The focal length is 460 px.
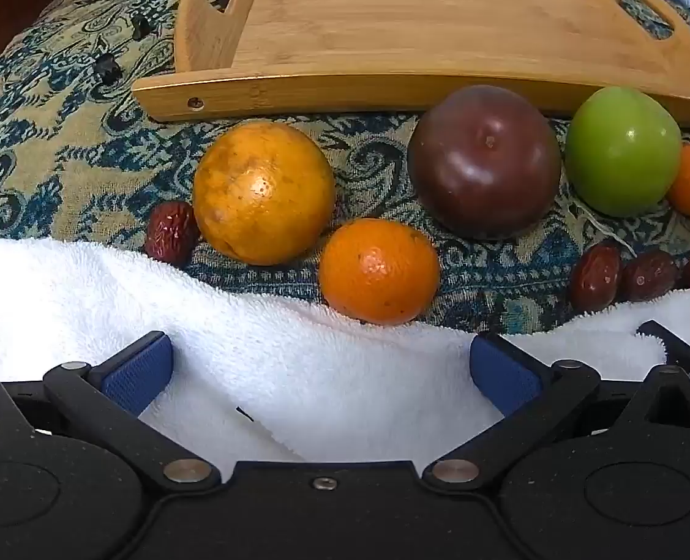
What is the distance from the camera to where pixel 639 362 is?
133mm

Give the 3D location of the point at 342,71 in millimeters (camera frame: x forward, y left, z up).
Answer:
(193, 0, 94)

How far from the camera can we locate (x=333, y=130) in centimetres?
21.3

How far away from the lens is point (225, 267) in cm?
17.4

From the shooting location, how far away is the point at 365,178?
200 mm

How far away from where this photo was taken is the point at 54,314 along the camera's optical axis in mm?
145

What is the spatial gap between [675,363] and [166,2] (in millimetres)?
404

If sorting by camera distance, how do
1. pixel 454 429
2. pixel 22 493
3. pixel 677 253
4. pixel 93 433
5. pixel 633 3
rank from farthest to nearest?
pixel 633 3, pixel 677 253, pixel 454 429, pixel 93 433, pixel 22 493

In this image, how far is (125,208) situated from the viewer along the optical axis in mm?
189

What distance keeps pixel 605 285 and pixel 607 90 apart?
8.7 cm

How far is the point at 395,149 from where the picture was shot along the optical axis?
20.8cm

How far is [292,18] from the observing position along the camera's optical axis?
26.1cm

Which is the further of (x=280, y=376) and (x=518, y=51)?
(x=518, y=51)

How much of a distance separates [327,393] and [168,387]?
0.050 m

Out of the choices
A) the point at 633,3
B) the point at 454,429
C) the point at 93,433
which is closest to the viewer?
the point at 93,433

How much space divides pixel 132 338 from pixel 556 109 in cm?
22.3

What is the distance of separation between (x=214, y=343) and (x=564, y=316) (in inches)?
5.10

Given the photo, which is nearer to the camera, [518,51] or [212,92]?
[212,92]

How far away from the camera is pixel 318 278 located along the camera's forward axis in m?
0.156

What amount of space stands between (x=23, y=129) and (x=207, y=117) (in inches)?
5.36

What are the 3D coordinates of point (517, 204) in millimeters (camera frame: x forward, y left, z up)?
(163, -66, 27)

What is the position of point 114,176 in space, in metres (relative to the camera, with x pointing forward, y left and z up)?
(0.199, 0.112, 0.048)

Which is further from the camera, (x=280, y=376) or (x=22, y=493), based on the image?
(x=280, y=376)
